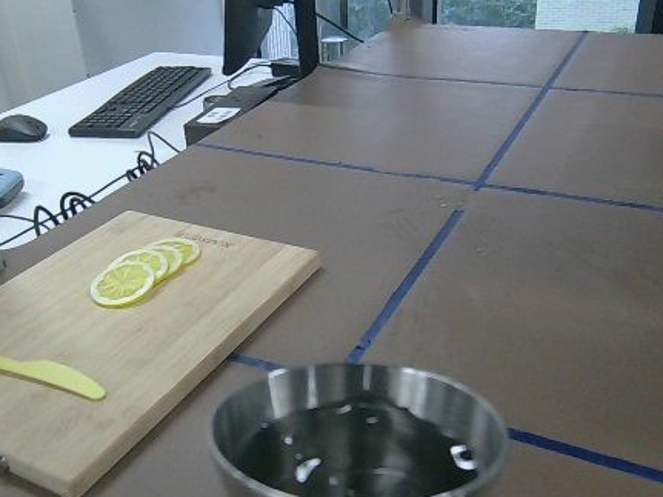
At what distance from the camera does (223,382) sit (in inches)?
21.08

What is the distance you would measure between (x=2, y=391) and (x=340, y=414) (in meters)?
0.417

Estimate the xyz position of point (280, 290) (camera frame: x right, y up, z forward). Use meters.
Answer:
(-0.044, -0.036, 0.623)

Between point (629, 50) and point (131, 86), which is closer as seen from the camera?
point (629, 50)

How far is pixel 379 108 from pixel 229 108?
0.947ft

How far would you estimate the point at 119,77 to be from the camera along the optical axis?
5.635ft

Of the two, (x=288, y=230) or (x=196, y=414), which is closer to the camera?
(x=196, y=414)

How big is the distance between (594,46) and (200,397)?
3.697 feet

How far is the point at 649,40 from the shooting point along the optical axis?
1.384m

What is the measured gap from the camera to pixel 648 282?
64.0cm

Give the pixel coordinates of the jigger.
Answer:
(357, 476)

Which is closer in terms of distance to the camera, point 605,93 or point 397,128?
point 397,128

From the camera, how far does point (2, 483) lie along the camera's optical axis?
1.470 ft

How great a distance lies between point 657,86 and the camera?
1.127 meters

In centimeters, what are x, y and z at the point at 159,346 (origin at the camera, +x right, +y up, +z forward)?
(-13.4, -7.7, 54.9)

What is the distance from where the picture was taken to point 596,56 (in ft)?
4.283

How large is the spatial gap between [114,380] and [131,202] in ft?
1.187

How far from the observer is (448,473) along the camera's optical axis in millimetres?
157
